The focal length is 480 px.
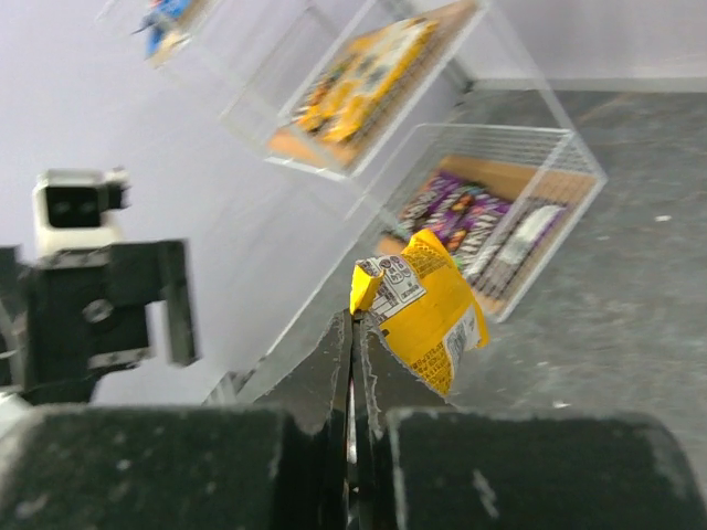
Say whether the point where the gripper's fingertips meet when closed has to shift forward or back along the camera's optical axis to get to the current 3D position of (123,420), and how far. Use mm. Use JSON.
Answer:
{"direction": "back", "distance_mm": 117}

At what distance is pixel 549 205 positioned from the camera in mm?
529

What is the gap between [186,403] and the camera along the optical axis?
0.93 m

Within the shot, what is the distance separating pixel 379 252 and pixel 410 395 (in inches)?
26.94

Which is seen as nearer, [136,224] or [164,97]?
[164,97]

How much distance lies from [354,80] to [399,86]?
69 millimetres

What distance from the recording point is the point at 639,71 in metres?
0.56

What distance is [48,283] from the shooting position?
35.1 centimetres

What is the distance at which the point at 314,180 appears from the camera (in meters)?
0.87

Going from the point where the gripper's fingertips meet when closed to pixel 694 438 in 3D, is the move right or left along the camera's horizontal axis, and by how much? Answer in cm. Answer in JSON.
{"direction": "right", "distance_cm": 24.6}

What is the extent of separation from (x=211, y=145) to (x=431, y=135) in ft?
1.25

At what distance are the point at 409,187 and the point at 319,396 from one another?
74.9cm

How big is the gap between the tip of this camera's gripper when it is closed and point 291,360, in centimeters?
66.8

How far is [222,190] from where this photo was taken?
2.670 feet

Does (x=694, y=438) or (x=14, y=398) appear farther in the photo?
(x=694, y=438)

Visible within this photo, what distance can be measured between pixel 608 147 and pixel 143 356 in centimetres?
53.1

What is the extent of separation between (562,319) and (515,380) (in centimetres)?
7.6

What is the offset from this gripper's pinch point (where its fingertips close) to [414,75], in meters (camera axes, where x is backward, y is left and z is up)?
(-0.244, -0.051, 0.174)

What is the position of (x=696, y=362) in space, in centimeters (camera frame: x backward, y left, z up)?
(-36.1, -26.4, -7.5)

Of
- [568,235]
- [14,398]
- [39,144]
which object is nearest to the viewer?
[14,398]

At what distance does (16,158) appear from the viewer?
68.9 centimetres

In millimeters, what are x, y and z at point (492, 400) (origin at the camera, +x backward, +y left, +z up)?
(-475, -139, -135)

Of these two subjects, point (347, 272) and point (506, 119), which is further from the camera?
point (347, 272)

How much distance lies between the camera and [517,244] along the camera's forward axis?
1.704 feet

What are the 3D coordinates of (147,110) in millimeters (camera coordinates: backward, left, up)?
(-731, 315, 236)

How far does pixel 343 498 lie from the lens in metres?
0.06

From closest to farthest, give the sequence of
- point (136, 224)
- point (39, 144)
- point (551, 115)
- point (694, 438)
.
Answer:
1. point (694, 438)
2. point (551, 115)
3. point (39, 144)
4. point (136, 224)
